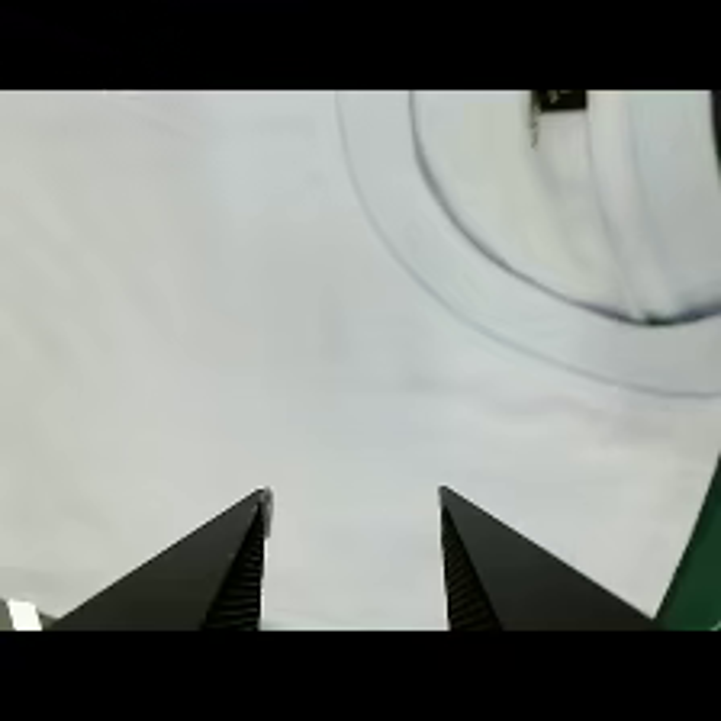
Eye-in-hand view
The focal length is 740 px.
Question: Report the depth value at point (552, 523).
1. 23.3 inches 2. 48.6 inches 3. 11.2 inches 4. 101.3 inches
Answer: 3.

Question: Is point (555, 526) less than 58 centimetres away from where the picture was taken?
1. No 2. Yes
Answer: 2.

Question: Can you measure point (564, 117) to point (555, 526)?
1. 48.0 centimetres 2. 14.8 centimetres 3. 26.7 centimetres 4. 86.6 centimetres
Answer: 2.

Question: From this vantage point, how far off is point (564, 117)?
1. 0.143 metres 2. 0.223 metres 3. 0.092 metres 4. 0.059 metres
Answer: 2.

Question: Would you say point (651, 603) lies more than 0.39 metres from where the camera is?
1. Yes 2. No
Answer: 2.

